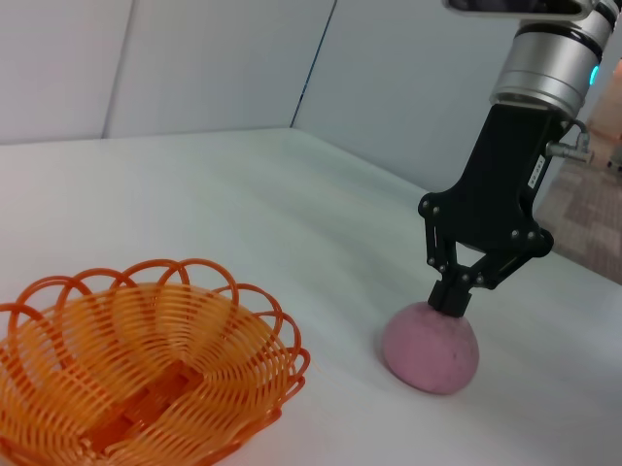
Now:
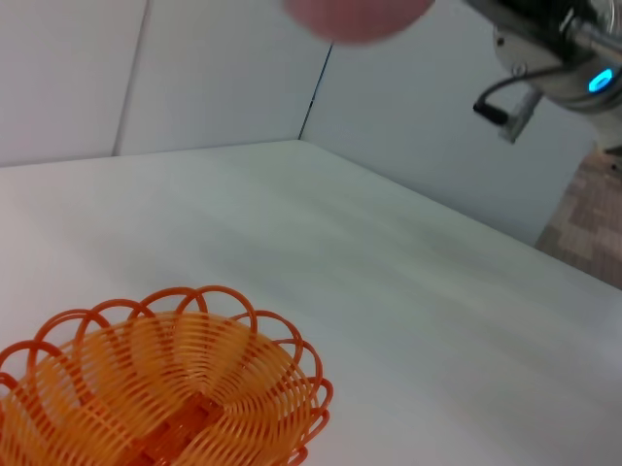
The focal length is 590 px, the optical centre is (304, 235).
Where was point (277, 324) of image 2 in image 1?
[258, 297]
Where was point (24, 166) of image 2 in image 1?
[14, 146]
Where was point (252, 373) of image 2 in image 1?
[233, 344]
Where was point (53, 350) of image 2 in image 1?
[35, 314]
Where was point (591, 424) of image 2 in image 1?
[569, 402]
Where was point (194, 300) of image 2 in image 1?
[177, 272]
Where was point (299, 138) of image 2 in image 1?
[291, 126]
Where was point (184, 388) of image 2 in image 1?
[164, 357]
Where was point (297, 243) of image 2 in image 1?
[285, 225]
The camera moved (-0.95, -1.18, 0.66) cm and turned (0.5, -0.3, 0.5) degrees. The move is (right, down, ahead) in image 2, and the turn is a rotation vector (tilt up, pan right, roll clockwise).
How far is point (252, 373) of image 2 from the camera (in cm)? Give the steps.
In image 1: (233, 344)
Lens distortion: small
With the camera's turn undone = (233, 344) rotated by (-0.5, 0.3, -0.5) degrees = (237, 350)
Disparity in y = 350 - 373 = -23 px
Pixels from centre = 350 - 235 = 115 px
Depth = (focal length * move down - pixels from centre * move ahead) / disparity = (590 * (-1.18) - 115 * 0.66) / (-23) = (-696.2 - 75.9) / (-23) = -772.1 / (-23) = 33.6 cm
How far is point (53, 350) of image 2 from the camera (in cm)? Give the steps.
In image 1: (35, 314)
Lens distortion: small
With the camera's turn undone = (35, 314) rotated by (-0.5, 0.3, -0.5) degrees = (39, 321)
Disparity in y = 321 - 350 = -29 px
Pixels from centre = 321 - 235 = 86 px
Depth = (focal length * move down - pixels from centre * move ahead) / disparity = (590 * (-1.18) - 86 * 0.66) / (-29) = (-696.2 - 56.76) / (-29) = -752.96 / (-29) = 26.0 cm
